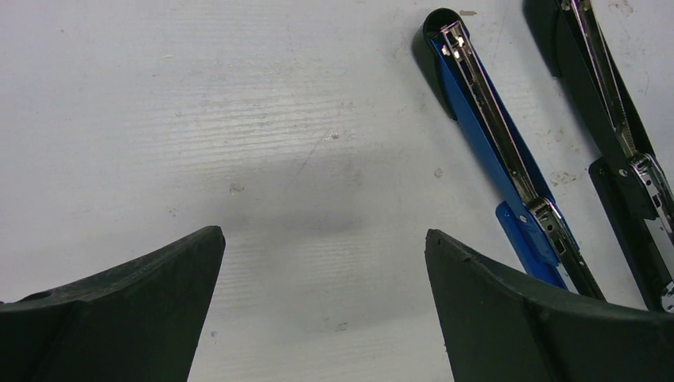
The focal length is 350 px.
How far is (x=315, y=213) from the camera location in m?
0.230

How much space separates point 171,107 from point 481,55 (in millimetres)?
208

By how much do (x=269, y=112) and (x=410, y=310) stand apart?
16.9 cm

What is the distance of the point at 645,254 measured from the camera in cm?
26.1

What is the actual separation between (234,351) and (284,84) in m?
0.179

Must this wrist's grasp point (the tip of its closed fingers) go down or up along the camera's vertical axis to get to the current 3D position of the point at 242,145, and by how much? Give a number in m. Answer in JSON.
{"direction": "up", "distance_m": 0.048}

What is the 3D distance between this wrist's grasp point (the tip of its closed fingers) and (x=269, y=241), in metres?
0.087

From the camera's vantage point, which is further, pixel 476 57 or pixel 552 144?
pixel 552 144

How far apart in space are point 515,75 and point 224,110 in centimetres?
20.2

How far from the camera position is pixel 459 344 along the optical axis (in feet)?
0.353

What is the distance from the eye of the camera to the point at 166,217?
0.702ft

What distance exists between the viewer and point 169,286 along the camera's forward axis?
10.1 cm

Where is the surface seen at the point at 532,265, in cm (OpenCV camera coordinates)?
(14.6, 5.2, 25.2)

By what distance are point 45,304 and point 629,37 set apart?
0.363 metres

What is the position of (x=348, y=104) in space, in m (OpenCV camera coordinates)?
(0.009, -0.059, 0.226)

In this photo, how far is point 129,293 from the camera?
8.2cm

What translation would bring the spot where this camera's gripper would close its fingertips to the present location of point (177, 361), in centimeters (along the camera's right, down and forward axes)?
(-4.5, 3.6, -4.2)

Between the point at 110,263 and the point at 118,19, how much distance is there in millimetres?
146

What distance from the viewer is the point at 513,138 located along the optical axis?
22.0 centimetres

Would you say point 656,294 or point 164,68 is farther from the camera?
point 656,294

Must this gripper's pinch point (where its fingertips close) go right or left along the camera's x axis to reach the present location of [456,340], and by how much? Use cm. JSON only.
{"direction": "right", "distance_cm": 4.4}

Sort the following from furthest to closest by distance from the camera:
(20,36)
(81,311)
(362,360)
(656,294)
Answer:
(656,294) → (362,360) → (20,36) → (81,311)

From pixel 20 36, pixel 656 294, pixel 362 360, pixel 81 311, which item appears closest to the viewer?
pixel 81 311

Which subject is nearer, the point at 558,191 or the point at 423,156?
the point at 423,156

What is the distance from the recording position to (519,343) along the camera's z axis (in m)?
0.073

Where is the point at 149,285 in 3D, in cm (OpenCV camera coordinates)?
(-4.9, 2.4, 9.1)

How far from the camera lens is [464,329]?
10.3cm
